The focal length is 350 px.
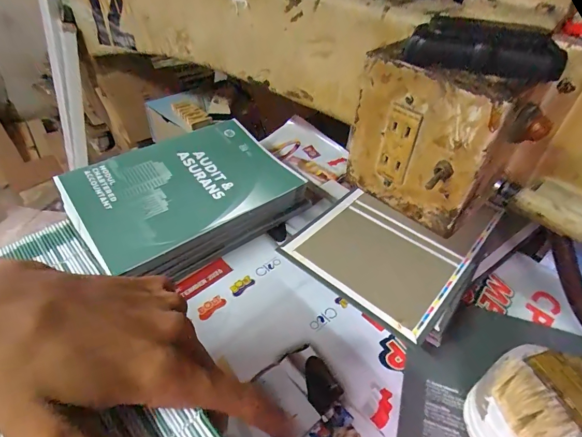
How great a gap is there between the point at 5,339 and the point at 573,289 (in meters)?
0.511

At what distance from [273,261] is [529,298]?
36.3cm

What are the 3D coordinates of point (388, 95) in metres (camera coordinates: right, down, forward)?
(0.080, -0.101, 0.289)

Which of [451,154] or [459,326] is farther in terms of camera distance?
[459,326]

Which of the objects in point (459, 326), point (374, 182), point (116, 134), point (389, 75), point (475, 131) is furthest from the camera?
point (116, 134)

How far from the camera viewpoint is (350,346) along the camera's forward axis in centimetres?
43.1

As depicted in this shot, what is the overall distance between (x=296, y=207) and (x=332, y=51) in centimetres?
24.7

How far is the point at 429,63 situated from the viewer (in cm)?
26.1

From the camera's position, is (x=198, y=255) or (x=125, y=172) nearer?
(x=198, y=255)

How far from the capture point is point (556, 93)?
0.943 feet

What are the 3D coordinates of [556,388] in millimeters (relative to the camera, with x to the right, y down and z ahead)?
(219, 140, 293)

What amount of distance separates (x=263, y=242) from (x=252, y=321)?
0.460 feet

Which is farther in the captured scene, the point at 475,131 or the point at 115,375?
the point at 475,131

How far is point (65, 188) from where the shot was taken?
52.2 centimetres

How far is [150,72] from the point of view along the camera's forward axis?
35.91 inches

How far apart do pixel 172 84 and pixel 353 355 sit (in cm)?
84.7

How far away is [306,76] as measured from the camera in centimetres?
47.4

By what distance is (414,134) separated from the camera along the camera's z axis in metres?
0.290

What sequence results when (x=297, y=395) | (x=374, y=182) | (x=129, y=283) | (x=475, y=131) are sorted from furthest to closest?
(x=297, y=395)
(x=374, y=182)
(x=475, y=131)
(x=129, y=283)

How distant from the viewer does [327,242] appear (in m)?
0.563

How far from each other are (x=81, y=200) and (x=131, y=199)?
0.232ft

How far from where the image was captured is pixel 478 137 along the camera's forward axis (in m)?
0.254

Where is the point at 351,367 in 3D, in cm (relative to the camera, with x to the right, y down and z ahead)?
(7.0, 17.4, 41.1)
